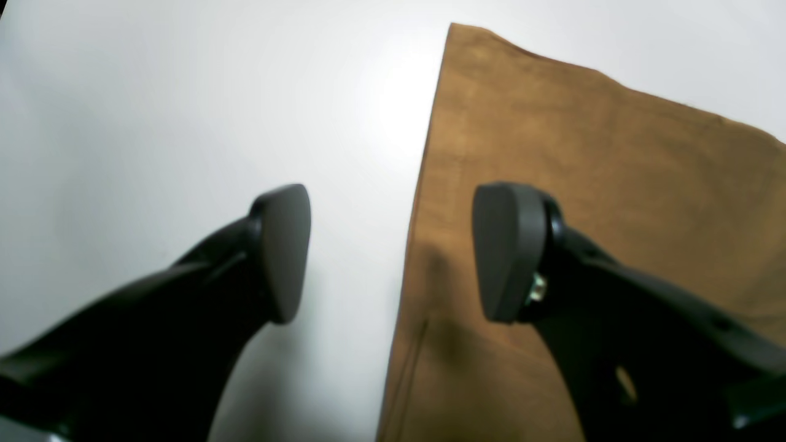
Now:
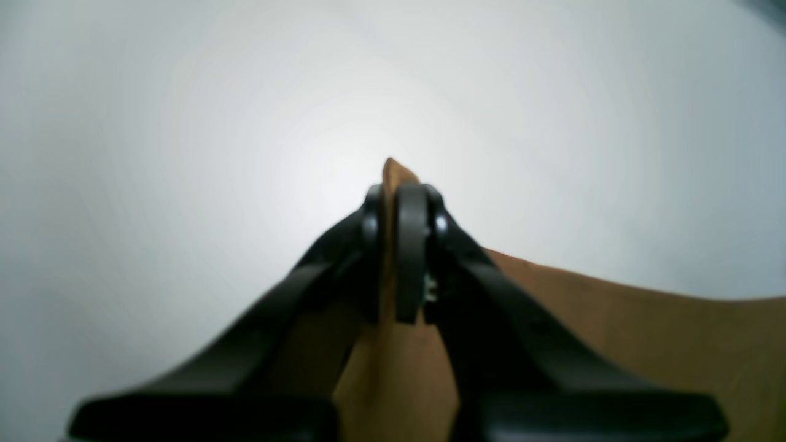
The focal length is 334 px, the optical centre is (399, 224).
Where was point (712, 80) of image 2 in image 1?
out of view
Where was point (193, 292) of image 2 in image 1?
[350, 151]
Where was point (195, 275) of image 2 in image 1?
[350, 134]
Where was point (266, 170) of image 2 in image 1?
[408, 22]
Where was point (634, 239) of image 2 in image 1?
out of view
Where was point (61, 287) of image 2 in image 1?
[235, 148]
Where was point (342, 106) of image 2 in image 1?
out of view
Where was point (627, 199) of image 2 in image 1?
out of view
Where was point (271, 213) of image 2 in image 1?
[417, 69]
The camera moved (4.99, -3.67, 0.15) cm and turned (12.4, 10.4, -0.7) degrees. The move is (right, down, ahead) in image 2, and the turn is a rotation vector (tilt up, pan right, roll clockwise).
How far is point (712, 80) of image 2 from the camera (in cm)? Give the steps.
Match in image 1: out of view, so can't triangulate
Estimated depth ≈ 27.2 cm
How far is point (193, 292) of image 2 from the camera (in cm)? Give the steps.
Match in image 1: (350, 151)
Lens distortion: small
With the camera's turn undone = (350, 151) rotated by (-12.4, -10.4, 0.7) degrees = (288, 222)
Disparity in x = 288 − 193 = 95 px
Pixels from centre = 288 − 399 = -111 px
Depth = (focal length × move right − pixels from centre × move ahead) / disparity = (334 × 4.99 − (-111) × 0.15) / 95 = (1666.66 − (-16.65)) / 95 = 1683.31 / 95 = 17.7 cm
